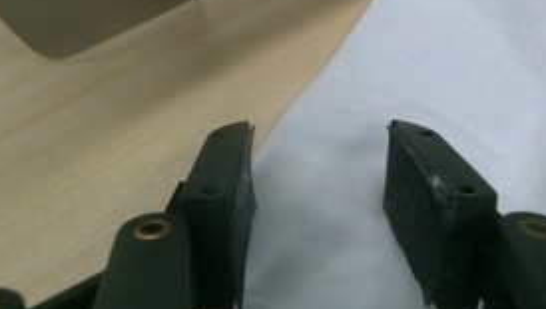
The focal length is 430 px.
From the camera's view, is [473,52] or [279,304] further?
[473,52]

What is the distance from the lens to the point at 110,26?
5.46 inches

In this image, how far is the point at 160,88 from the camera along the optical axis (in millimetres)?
134

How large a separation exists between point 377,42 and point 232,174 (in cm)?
8.5

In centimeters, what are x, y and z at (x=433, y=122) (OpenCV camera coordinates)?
(4.7, -0.9, 12.5)

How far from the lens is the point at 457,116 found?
0.13 m

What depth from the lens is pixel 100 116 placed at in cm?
13.1

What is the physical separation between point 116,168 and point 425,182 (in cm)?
8.5

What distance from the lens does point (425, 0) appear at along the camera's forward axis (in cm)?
14.6

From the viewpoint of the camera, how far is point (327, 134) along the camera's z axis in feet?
0.41

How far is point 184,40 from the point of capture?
0.14m

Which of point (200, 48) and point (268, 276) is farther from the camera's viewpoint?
point (200, 48)

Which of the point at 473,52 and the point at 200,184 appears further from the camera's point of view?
the point at 473,52

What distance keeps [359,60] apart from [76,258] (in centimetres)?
9.9

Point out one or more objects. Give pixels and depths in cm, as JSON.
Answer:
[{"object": "sock", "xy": [495, 70], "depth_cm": 13.2}]

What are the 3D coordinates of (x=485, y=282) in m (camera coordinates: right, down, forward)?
(0.035, 0.021, 0.073)

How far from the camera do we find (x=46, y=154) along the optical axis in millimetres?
126

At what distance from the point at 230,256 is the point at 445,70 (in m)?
0.10
